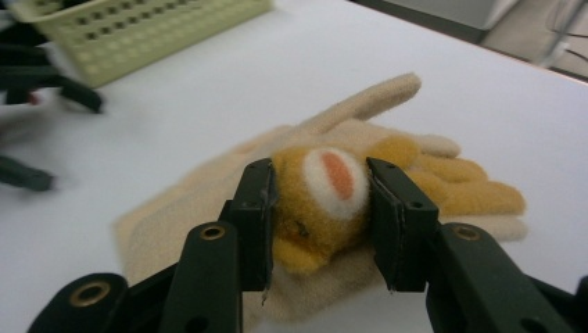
### Find the distance between pixel (493, 211) and the camera.
[1] 0.066 metres [2] 0.015 metres [3] 0.136 metres [4] 0.032 metres
3

### Looking at this photo, would you say pixel (455, 132) is nearer to the camera than pixel (326, 50)?
[1] No [2] Yes
2

### please estimate depth for pixel (462, 125)
[1] 0.598 metres [2] 0.124 metres [3] 0.273 metres
3

### Need depth of pixel (223, 92) from the camera.
[1] 0.698 metres [2] 0.068 metres [3] 0.148 metres [4] 0.322 metres
4

### Give me the range from the camera to pixel (330, 194).
[1] 0.058 metres [2] 0.090 metres
2

### is pixel (22, 64) further away than 0.44 metres from cam
[1] Yes [2] No
2

